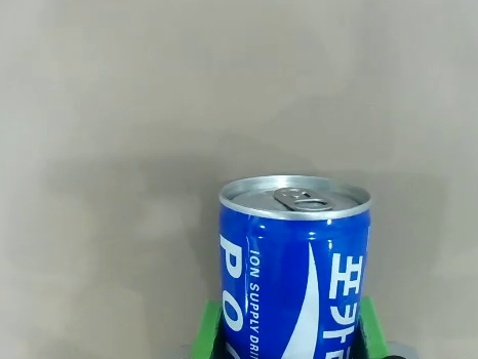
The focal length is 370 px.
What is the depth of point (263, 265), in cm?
10.8
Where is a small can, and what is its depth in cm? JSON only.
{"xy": [293, 231], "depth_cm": 10.3}
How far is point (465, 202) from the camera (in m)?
0.148
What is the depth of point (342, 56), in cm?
13.4
